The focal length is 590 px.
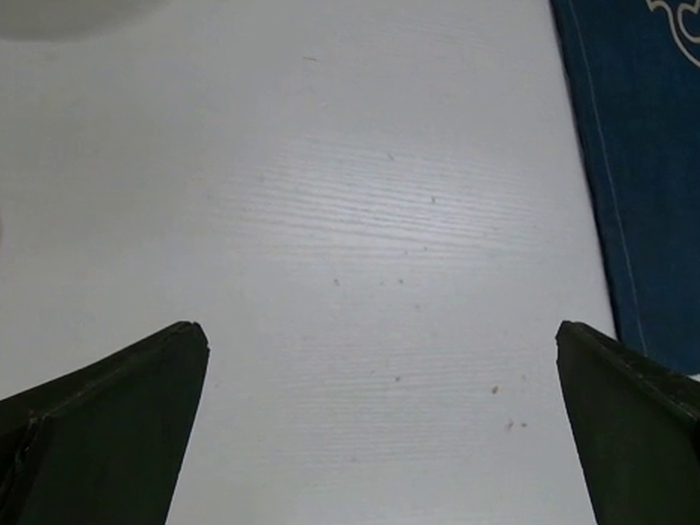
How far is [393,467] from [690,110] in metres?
0.382

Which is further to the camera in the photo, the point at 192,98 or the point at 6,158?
the point at 192,98

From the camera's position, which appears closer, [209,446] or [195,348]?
[195,348]

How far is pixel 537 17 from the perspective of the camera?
445mm

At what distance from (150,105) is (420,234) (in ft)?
0.604

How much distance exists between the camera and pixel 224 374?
34.9cm

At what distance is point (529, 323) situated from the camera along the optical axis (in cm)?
40.5

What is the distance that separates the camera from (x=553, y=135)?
0.433 m

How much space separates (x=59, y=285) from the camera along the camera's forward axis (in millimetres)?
334

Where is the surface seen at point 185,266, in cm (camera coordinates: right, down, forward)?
(-9.5, 0.2, 35.2)

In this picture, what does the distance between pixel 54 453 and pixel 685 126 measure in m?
0.520

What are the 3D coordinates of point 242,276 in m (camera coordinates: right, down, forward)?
(-0.064, 0.009, 0.359)

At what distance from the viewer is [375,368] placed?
1.223 feet

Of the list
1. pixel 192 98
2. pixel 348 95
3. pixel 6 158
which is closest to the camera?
pixel 6 158

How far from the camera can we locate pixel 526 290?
408 millimetres

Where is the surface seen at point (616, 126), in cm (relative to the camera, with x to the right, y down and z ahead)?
(21.2, -10.8, 44.9)

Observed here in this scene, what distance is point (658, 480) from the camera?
89 millimetres

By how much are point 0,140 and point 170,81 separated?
0.096m

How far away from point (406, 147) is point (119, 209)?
0.184 meters

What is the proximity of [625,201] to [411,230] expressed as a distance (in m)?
0.183

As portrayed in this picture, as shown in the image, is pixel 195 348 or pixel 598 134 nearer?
pixel 195 348

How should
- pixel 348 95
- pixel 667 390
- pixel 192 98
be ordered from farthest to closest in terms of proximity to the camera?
pixel 348 95 → pixel 192 98 → pixel 667 390

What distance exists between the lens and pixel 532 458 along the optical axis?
39.3cm
